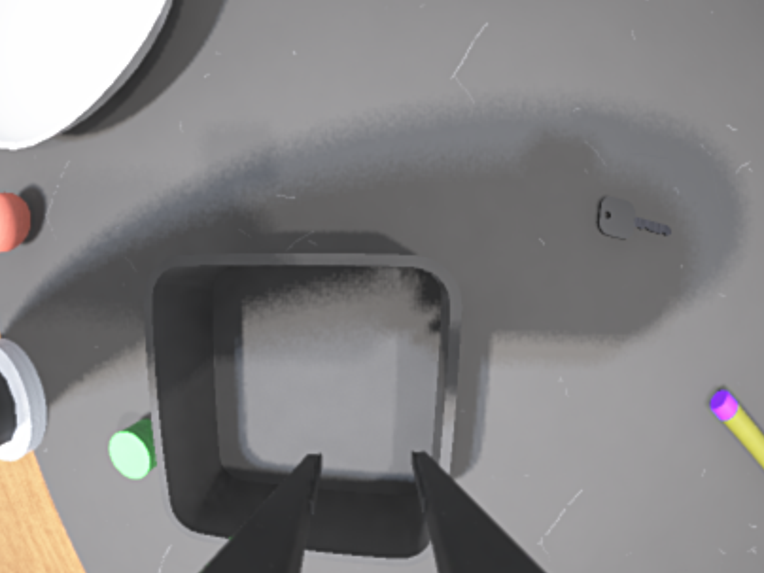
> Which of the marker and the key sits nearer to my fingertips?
the key
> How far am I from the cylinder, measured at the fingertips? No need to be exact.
about 167 millimeters
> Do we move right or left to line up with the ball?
left
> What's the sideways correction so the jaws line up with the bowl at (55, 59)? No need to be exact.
left by 214 millimeters
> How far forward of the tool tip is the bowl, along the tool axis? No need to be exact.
about 133 millimeters
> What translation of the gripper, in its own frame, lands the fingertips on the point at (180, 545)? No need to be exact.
left by 125 millimeters, down by 126 millimeters, forward by 117 millimeters
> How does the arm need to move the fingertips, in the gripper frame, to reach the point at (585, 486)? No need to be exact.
right by 127 millimeters, down by 65 millimeters, forward by 89 millimeters
